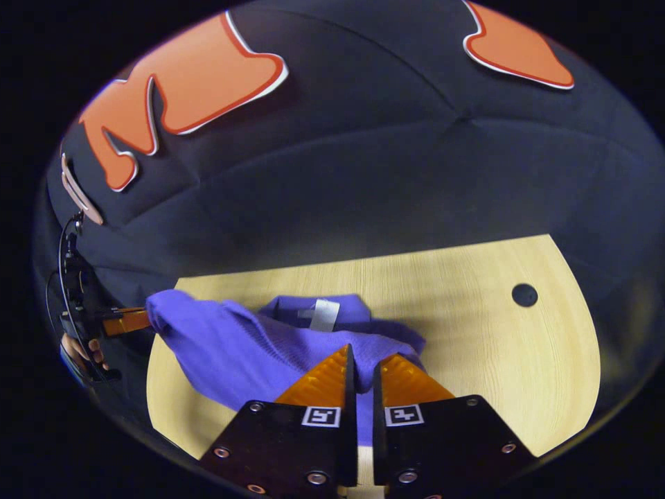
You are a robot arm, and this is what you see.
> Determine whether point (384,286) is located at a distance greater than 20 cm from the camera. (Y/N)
Y
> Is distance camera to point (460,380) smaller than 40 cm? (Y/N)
Y
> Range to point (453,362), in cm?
25.5 cm
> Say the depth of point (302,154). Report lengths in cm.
21.3 cm
